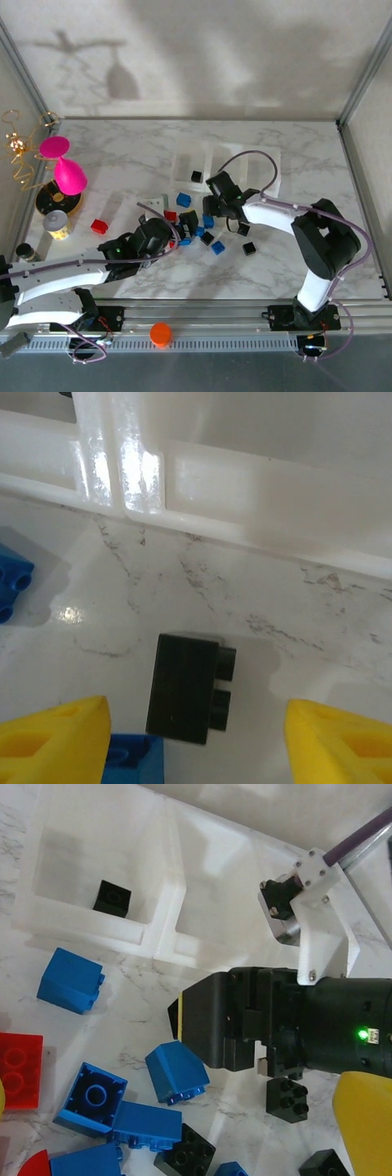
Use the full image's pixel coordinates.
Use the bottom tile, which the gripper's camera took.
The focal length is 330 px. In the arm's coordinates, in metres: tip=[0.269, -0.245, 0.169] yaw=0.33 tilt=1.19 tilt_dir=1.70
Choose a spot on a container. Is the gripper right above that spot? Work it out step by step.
Container: at (65, 864)
Going straight down, the gripper lands at: (67, 1149)
Error right in the picture ≈ -0.050 m
Error up in the picture ≈ 0.272 m
Picture right, in the arm's axes = (cos(yaw), sin(yaw)) = (cos(0.33), sin(0.33)) = (0.946, 0.324)
Picture up, in the arm's axes = (-sin(yaw), cos(yaw)) = (-0.324, 0.946)
Move = error right × picture right + error up × picture up = -0.050 × (0.946, 0.324) + 0.272 × (-0.324, 0.946) = (-0.135, 0.241) m
Goal = tip + move = (0.269, -0.245) + (-0.135, 0.241) = (0.134, -0.004) m
Length of the move = √((-0.135)² + 0.241²) = 0.276 m
Lined up (within 0.02 m)? 0.276 ≥ 0.02, so no
